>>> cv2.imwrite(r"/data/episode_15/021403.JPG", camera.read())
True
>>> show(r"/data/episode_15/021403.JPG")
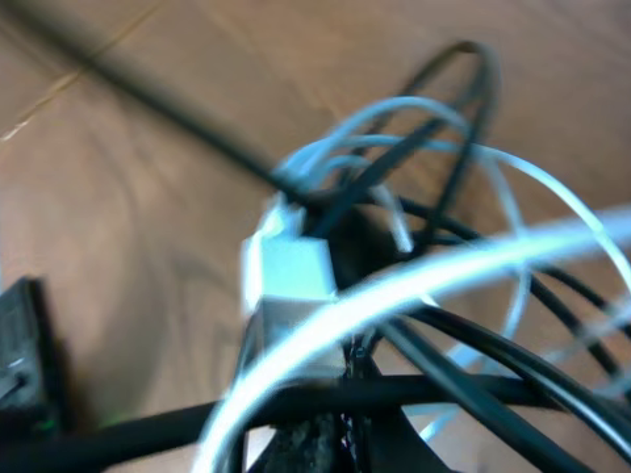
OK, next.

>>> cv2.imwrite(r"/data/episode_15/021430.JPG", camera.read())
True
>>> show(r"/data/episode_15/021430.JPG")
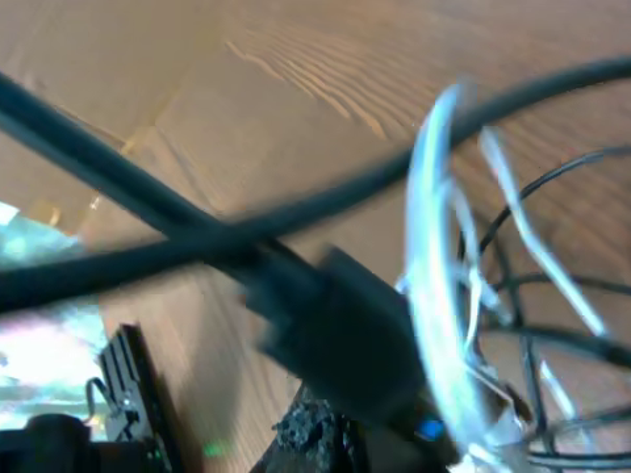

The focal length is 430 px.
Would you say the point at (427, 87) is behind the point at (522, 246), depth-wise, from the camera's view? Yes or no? yes
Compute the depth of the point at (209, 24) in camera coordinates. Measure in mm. 769 mm
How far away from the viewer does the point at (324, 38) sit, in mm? 548 mm
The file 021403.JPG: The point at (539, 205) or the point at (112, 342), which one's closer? the point at (539, 205)
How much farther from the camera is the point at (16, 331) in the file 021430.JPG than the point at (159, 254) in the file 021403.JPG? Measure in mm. 439 mm
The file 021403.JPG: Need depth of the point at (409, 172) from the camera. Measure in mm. 382 mm
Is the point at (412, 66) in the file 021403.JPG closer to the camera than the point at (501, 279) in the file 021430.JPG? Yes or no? no
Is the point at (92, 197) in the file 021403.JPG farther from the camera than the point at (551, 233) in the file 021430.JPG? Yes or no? yes
